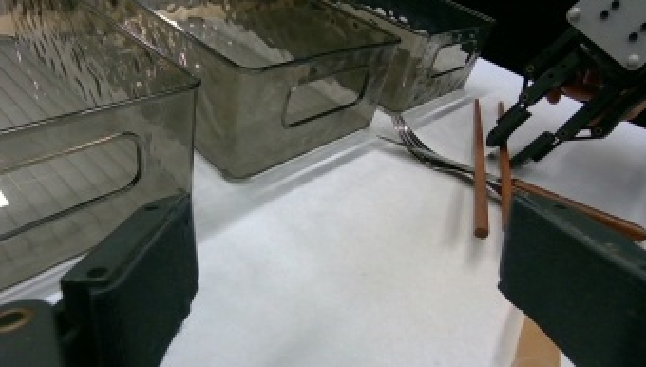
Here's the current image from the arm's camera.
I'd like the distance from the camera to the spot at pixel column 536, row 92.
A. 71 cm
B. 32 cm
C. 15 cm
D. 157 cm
B.
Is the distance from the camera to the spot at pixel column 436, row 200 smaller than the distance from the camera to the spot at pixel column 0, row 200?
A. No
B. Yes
A.
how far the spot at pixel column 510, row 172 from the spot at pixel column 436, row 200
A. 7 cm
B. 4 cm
A.
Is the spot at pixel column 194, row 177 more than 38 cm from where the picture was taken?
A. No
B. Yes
A.
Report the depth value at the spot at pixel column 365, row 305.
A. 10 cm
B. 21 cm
B.
